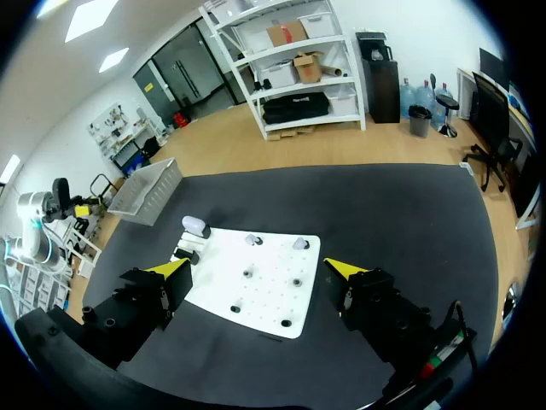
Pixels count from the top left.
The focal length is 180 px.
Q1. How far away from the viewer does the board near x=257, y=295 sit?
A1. Somewhere near 242 mm.

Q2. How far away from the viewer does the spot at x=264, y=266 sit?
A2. Somewhere near 271 mm.

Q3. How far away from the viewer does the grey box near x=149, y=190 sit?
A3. Somewhere near 462 mm.

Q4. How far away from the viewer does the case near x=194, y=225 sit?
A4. Somewhere near 331 mm.

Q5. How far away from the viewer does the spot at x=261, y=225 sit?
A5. Somewhere near 337 mm.

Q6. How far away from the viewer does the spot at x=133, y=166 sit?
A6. Somewhere near 3332 mm.

